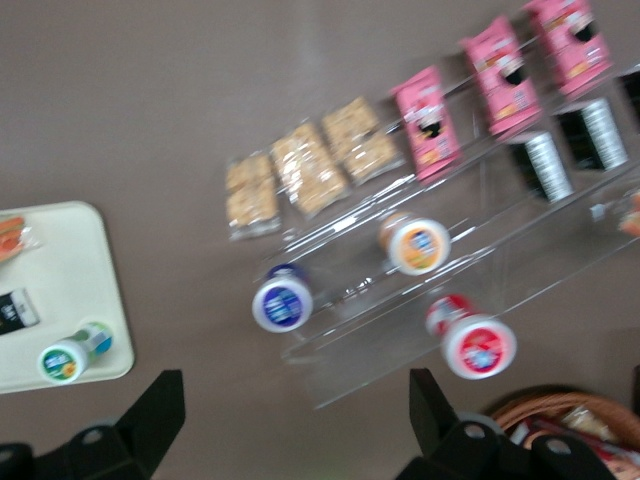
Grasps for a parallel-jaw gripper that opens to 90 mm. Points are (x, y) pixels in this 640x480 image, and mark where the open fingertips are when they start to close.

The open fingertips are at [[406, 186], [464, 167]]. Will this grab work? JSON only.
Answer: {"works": false, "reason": "slips"}

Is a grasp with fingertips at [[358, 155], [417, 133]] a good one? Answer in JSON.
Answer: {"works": false, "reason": "finger_hits_object"}

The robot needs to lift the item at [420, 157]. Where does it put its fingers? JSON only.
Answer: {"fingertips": [[396, 145], [455, 127]]}

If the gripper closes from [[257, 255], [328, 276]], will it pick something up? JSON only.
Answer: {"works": false, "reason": "slips"}

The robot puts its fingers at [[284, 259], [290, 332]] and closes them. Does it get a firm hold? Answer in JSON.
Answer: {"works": true}

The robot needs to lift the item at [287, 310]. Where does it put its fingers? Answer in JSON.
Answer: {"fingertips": [[249, 288], [320, 305]]}

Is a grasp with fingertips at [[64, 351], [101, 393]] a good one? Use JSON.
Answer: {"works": false, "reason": "finger_hits_object"}

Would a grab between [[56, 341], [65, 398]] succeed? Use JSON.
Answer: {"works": false, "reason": "finger_hits_object"}

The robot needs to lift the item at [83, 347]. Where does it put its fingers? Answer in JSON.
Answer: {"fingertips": [[54, 333], [92, 375]]}

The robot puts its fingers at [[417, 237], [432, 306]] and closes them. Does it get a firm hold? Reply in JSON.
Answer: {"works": false, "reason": "finger_hits_object"}

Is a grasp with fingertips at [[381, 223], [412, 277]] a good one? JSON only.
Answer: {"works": true}

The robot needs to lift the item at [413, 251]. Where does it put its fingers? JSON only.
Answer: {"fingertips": [[390, 271], [434, 213]]}

